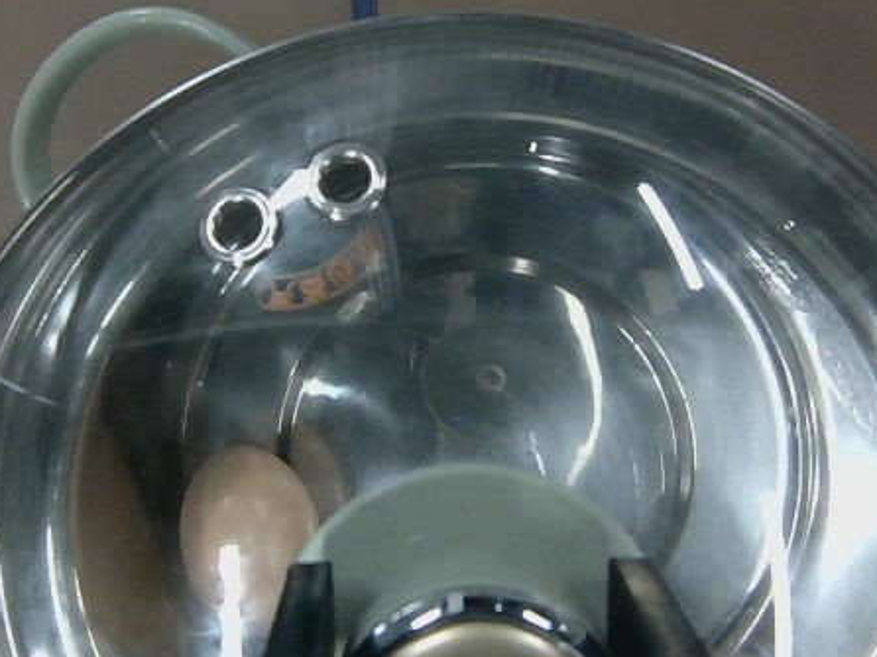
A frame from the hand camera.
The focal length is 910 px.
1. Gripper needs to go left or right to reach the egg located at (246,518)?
For the egg located at (246,518), it's left.
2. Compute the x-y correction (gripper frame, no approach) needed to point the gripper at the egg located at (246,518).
Go 0.058 metres to the left and 0.021 metres down.
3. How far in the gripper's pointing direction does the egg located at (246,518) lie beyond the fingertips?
Roughly 0.106 metres ahead of the tips.
